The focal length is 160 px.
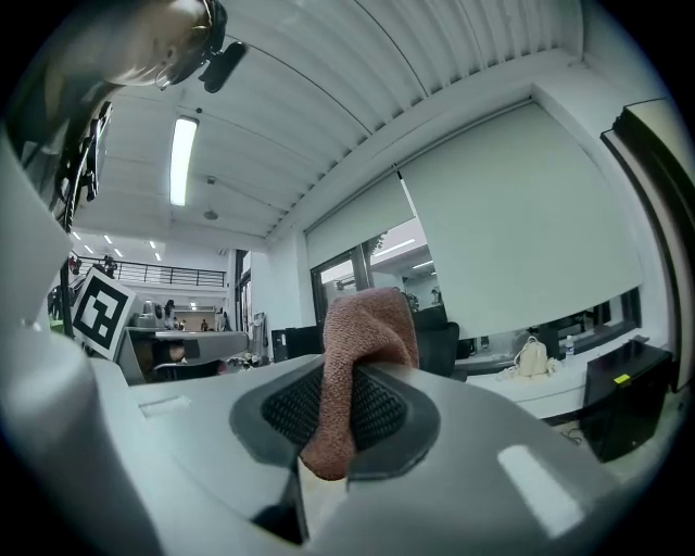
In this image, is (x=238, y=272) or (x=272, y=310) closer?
(x=272, y=310)

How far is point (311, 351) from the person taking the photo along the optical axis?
5.399 ft

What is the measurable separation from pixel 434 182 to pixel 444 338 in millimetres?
1420

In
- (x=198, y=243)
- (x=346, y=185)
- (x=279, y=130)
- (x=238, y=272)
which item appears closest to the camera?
(x=279, y=130)

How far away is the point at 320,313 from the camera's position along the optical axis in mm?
2494

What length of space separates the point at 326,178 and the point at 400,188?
103.9 cm

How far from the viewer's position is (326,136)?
1.538m

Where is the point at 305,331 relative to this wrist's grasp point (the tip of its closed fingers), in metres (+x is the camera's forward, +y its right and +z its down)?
(1.570, -0.417, 0.566)

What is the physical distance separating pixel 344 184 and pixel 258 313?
3.303 metres

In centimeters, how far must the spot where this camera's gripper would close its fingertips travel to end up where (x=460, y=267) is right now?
145.4

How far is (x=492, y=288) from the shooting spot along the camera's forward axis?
3.300ft

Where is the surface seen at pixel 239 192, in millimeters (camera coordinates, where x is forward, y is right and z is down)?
(2041, -1569, -1206)

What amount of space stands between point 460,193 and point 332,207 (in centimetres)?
169.4

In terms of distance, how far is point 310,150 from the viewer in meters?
1.682

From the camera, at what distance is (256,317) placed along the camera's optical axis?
3.497m

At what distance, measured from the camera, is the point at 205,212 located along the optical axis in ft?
5.652

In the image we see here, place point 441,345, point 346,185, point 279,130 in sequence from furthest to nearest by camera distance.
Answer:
1. point 346,185
2. point 279,130
3. point 441,345

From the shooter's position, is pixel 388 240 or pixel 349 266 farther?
pixel 349 266

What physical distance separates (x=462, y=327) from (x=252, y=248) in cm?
364.1

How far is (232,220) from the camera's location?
256.9 centimetres

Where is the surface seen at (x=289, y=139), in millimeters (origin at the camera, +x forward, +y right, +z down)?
(1487, -627, -1513)

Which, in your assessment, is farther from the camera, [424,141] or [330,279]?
[330,279]

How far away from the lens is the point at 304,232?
282.6 centimetres

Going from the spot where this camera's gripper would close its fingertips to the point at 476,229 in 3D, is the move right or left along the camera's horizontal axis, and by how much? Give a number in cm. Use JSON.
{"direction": "right", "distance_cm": 108.4}

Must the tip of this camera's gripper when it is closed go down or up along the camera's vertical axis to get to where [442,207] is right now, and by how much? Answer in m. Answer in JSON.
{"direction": "up", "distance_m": 0.660}

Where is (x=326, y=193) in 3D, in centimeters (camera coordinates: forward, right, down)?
(208.2, -25.6, -108.5)

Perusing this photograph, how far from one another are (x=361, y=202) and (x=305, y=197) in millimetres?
931
